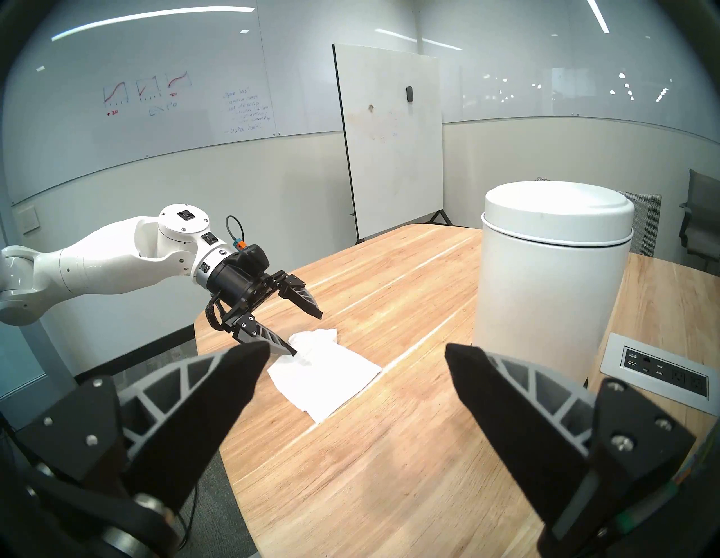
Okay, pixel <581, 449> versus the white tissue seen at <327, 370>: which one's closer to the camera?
Pixel <581, 449>
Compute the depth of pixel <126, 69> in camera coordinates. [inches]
46.8 inches
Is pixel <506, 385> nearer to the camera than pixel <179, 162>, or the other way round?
Pixel <506, 385>
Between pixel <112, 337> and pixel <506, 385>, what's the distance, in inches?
88.7 inches
